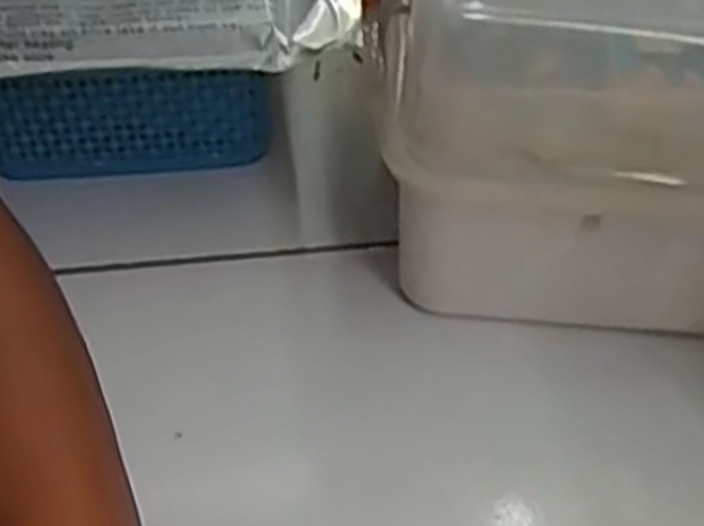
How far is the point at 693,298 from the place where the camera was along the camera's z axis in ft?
1.264

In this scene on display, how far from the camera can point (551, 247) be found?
1.234 ft

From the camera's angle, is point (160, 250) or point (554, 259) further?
point (160, 250)

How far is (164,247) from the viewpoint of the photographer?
0.428 m

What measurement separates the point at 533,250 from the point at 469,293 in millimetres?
33

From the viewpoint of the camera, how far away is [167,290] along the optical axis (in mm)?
430

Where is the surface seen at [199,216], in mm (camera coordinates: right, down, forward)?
(-64, -20, 440)

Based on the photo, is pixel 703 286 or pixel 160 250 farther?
pixel 160 250

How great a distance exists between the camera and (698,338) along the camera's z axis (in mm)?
400

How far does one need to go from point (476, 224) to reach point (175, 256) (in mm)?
129

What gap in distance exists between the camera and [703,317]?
393 mm

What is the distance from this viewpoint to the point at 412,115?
0.368m

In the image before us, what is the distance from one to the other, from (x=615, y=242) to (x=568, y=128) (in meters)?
0.049

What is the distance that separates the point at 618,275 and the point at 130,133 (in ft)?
0.682

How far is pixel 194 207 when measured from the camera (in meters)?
0.446

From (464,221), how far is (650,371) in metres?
0.092

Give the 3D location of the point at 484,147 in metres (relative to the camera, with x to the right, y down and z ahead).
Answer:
(0.044, -0.038, 0.352)

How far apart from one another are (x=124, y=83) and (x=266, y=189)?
0.253 feet

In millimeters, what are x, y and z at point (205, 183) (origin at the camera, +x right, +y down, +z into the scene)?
(-64, -35, 459)

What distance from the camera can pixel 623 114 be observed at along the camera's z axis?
34.7 centimetres

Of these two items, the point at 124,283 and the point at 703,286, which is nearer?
the point at 703,286

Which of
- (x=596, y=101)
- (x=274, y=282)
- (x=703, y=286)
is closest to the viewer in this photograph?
(x=596, y=101)

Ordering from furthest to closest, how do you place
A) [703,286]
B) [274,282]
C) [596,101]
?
1. [274,282]
2. [703,286]
3. [596,101]
